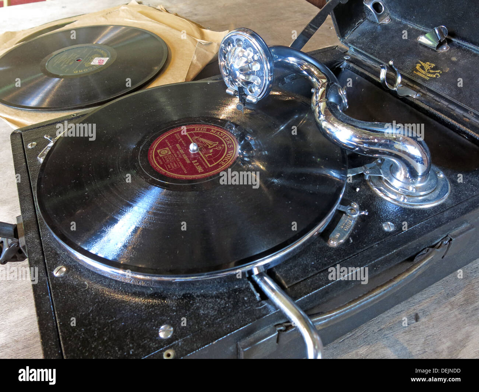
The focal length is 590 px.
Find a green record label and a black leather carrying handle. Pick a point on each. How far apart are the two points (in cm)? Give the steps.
Green record label: pixel (78, 60), depth ≈ 74.1 cm
Black leather carrying handle: pixel (381, 289), depth ≈ 42.6 cm
Offset in the image plane ≈ 38.5 cm
Depth offset = 74.1 - 42.6 = 31.5 cm
Total distance = sqrt(offset in the image plane^2 + depth offset^2) = sqrt(38.5^2 + 31.5^2) = 49.7 cm
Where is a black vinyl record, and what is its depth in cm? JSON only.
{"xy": [185, 188], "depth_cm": 45.1}
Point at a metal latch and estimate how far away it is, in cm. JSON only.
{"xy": [345, 224], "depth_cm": 44.5}
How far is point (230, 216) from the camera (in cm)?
43.0
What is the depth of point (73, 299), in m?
0.410
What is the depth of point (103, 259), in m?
0.413
